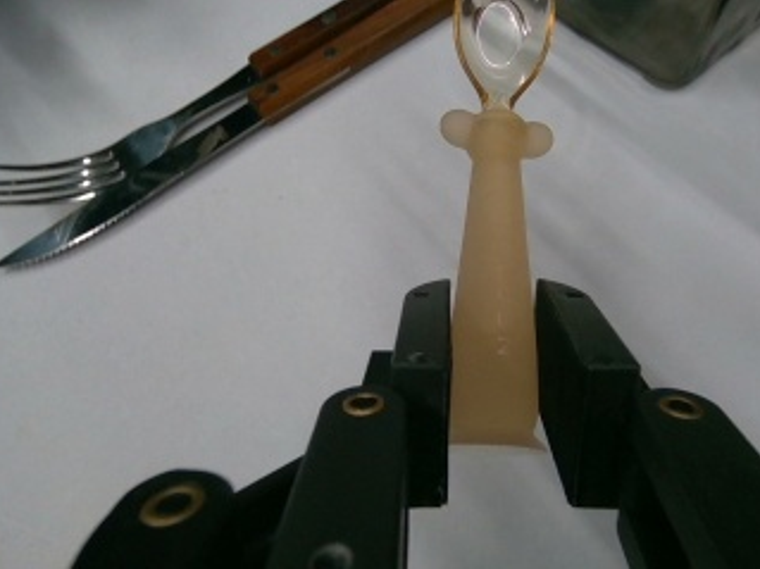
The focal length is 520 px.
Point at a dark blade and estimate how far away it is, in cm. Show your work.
Position in the image: (120, 198)
Edges: (8, 265), (258, 117)
Apparent size = √((258 - 8)² + (265 - 117)²) = 291 px
Physical size ≈ 10.3 cm
Distance = focal length × physical size / apparent size = 520 × 10.3 / 291 = 18.4 cm
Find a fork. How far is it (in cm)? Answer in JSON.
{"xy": [48, 182], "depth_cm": 20.2}
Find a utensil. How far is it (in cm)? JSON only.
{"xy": [501, 24], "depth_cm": 13.7}
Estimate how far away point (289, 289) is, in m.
0.170
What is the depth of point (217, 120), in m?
0.205
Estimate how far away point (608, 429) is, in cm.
7.2
